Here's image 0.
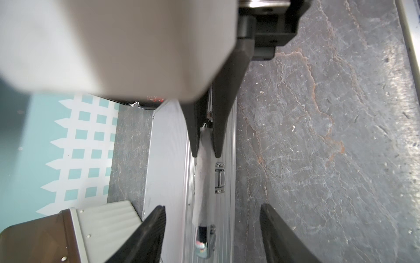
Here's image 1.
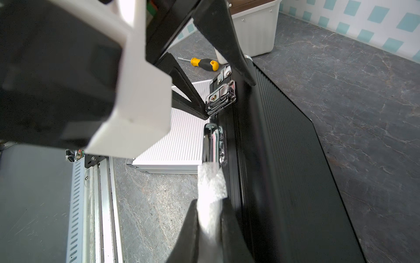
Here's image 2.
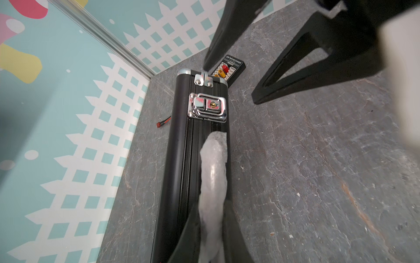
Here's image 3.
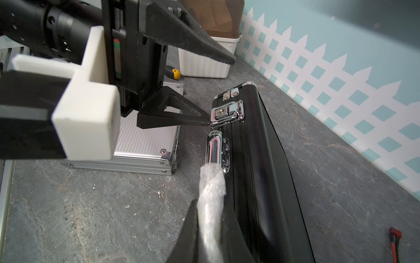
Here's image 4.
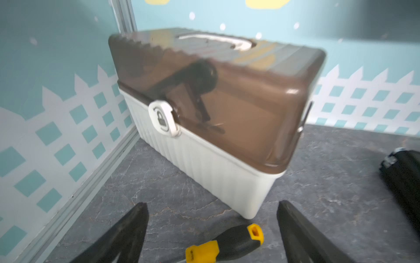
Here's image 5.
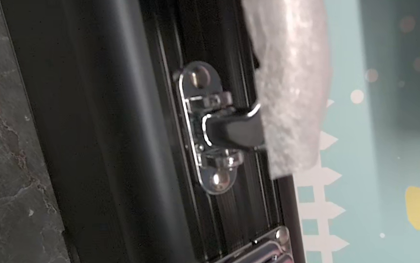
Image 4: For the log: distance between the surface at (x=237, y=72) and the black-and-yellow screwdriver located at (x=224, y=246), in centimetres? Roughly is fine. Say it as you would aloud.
twenty centimetres
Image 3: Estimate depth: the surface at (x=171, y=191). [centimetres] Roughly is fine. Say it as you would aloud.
twenty-eight centimetres
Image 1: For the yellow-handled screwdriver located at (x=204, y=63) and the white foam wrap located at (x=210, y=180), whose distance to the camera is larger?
the yellow-handled screwdriver
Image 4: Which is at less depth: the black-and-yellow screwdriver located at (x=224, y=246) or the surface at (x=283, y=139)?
the surface at (x=283, y=139)
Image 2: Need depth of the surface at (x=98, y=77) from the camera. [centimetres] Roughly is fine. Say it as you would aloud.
forty-nine centimetres
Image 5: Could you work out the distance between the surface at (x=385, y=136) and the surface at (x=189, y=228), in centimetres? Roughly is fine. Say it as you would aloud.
forty-nine centimetres
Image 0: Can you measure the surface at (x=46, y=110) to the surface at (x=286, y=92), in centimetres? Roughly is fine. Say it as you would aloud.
sixty-five centimetres
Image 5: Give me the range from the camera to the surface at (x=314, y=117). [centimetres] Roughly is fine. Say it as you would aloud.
six centimetres
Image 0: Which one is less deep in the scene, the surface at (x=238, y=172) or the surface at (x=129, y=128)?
the surface at (x=238, y=172)
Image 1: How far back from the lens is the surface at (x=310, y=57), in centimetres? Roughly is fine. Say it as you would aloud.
thirty-nine centimetres
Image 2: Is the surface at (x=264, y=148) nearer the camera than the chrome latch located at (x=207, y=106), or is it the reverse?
the chrome latch located at (x=207, y=106)
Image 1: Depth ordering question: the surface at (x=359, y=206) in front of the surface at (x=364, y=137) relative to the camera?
yep
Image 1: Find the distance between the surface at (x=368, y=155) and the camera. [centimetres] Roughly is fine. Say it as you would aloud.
twenty-five centimetres
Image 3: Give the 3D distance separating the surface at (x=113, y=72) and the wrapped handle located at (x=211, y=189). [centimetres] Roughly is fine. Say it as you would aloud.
twelve centimetres
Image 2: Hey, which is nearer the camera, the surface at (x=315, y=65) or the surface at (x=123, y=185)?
the surface at (x=315, y=65)
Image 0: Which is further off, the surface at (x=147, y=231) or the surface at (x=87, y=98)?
the surface at (x=87, y=98)
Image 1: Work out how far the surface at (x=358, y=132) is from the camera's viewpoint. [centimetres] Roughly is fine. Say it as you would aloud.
twenty-eight centimetres
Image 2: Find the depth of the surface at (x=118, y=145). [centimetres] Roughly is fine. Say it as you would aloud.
fifty-one centimetres
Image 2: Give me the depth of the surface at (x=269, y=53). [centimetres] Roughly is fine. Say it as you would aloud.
thirty-five centimetres
